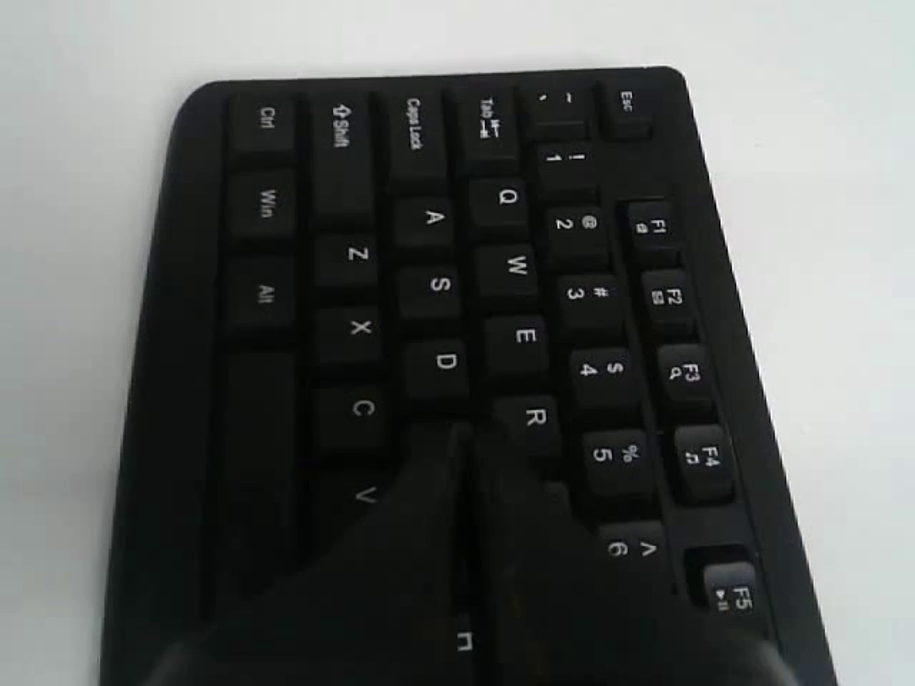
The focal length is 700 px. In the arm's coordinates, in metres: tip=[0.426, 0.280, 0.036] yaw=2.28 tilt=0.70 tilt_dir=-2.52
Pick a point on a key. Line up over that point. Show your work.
Key: pixel (340, 129)
Going straight down, the gripper lands at: (451, 521)
Gap right in the picture ≈ -0.029 m
Gap up in the picture ≈ 0.096 m
Picture right, in the arm's axes = (cos(yaw), sin(yaw)) = (cos(2.28), sin(2.28)) = (-0.651, 0.759)
Picture up, in the arm's axes = (-sin(yaw), cos(yaw)) = (-0.759, -0.651)
Move = gap right × picture right + gap up × picture up = -0.029 × (-0.651, 0.759) + 0.096 × (-0.759, -0.651) = (-0.054, -0.085) m
New position = tip + move = (0.426, 0.280) + (-0.054, -0.085) = (0.372, 0.195) m
Length of the move = √((-0.054)² + (-0.085)²) = 0.101 m
Lined up before moving (within 0.02 m)? 0.101 ≥ 0.02, so no
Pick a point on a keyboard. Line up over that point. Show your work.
Keyboard: pixel (389, 256)
Going straight down, the gripper lands at: (451, 521)
Gap right in the picture ≈ -0.015 m
Gap up in the picture ≈ 0.061 m
Picture right, in the arm's axes = (cos(yaw), sin(yaw)) = (cos(2.28), sin(2.28)) = (-0.651, 0.759)
Picture up, in the arm's axes = (-sin(yaw), cos(yaw)) = (-0.759, -0.651)
Move = gap right × picture right + gap up × picture up = -0.015 × (-0.651, 0.759) + 0.061 × (-0.759, -0.651) = (-0.037, -0.051) m
New position = tip + move = (0.426, 0.280) + (-0.037, -0.051) = (0.389, 0.229) m
Length of the move = √((-0.037)² + (-0.051)²) = 0.063 m
Lined up before moving (within 0.02 m)? 0.063 ≥ 0.02, so no
